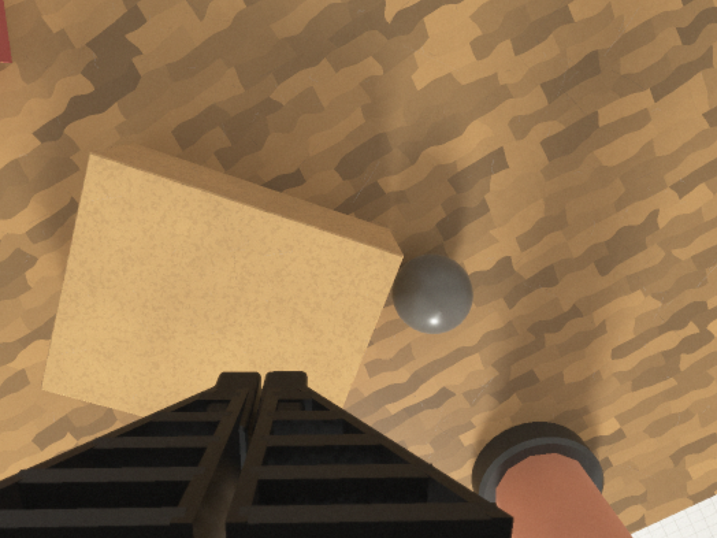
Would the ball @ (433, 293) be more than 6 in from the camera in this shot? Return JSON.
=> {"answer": true}
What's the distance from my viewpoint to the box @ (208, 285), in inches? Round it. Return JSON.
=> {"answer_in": 10}
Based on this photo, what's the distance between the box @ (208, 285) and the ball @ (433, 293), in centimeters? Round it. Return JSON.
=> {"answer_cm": 12}
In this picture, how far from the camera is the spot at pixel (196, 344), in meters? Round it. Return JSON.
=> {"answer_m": 0.26}
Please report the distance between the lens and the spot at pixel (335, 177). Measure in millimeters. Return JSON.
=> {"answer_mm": 292}
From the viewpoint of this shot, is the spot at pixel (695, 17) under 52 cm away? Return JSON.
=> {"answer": true}
